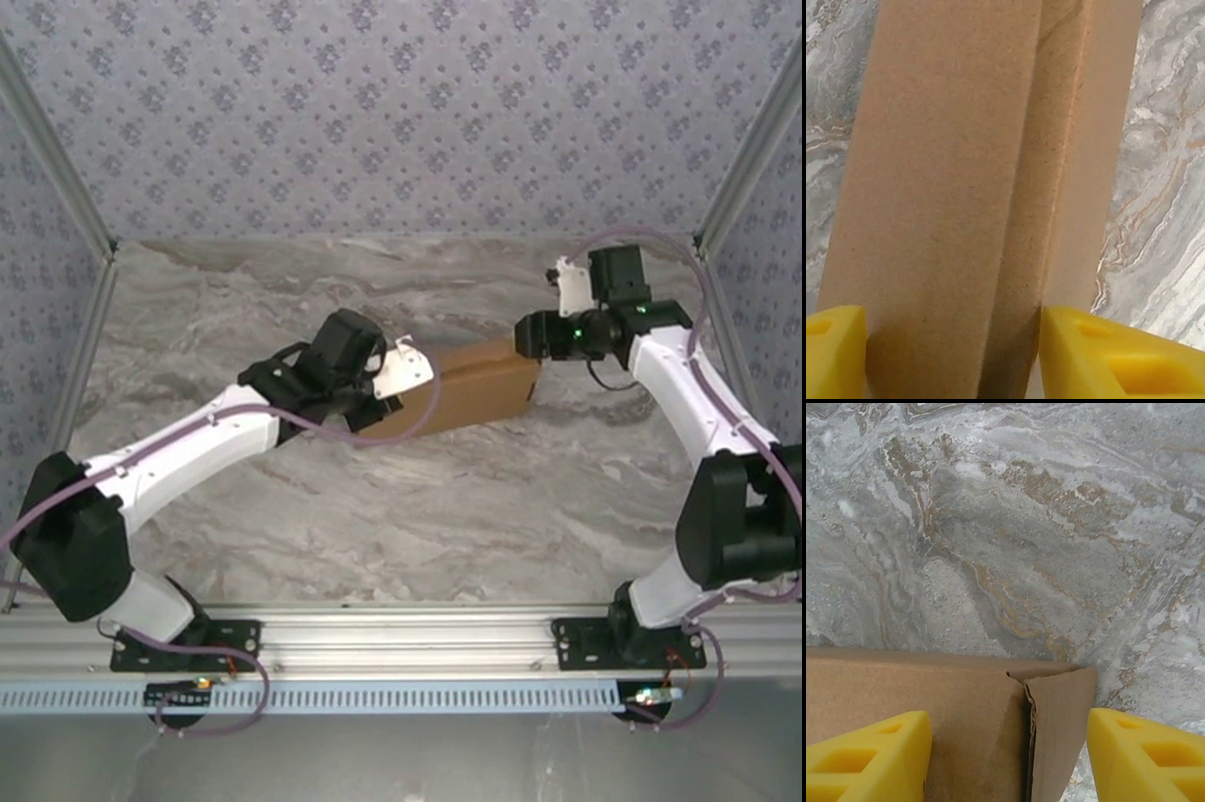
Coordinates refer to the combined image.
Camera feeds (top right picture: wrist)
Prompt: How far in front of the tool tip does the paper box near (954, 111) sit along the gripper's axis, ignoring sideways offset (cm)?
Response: Projected onto the approach axis, the distance from the fingertips to the paper box near (954, 111) comes to 2.2 centimeters.

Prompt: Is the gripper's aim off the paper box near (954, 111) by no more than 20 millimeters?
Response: nope

